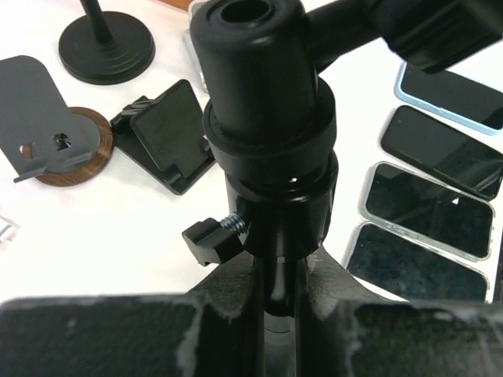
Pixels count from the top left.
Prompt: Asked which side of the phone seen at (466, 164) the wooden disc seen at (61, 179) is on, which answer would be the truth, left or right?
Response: left

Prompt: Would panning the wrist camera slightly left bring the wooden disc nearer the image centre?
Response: yes

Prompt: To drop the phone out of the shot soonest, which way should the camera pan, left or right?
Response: left

